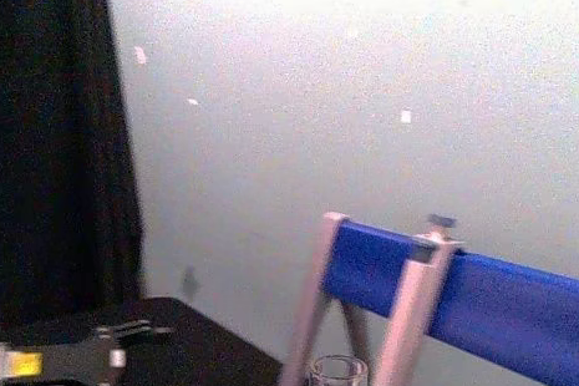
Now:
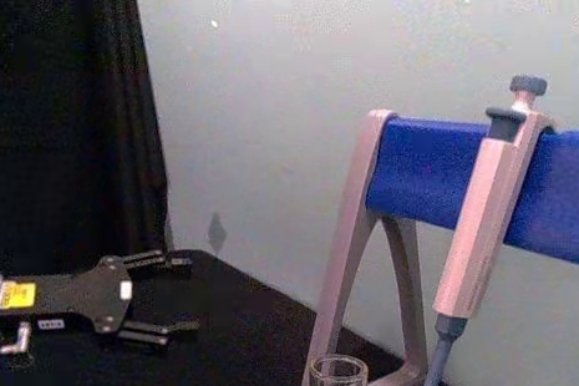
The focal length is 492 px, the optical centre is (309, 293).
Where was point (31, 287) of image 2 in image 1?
[37, 356]
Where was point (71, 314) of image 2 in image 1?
[72, 381]
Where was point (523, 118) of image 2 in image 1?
[438, 247]
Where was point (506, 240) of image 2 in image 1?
[428, 333]
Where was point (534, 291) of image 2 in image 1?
[462, 359]
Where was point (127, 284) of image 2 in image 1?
[120, 352]
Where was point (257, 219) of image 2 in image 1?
[228, 275]
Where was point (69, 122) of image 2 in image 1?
[50, 176]
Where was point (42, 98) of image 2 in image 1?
[27, 155]
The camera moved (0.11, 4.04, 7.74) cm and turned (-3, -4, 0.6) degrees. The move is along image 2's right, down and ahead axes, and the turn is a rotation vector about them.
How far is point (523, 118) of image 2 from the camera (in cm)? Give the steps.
Match in image 1: (438, 247)
Lens distortion: small
Without the rotation = (438, 247) rotated by (3, 4, -0.6) degrees = (476, 218)
Parallax in y = 218 − 118 = 100 px
Pixels from centre = 218 − 293 = -75 px
Depth = (focal length × move down − pixels from centre × move ahead) / parallax = (492 × 4.04 − (-75) × 7.74) / 100 = (1987.68 − (-580.5)) / 100 = 2568.18 / 100 = 25.7 cm
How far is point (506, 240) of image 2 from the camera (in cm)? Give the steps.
Match in image 1: (428, 333)
Lens distortion: small
Without the rotation = (428, 333) rotated by (3, 4, -0.6) degrees = (465, 306)
Parallax in y = 306 − 240 = 66 px
Pixels from centre = 306 − 293 = 13 px
Depth = (focal length × move down − pixels from centre × move ahead) / parallax = (492 × 4.04 − 13 × 7.74) / 66 = (1987.68 − 100.62) / 66 = 1887.06 / 66 = 28.6 cm
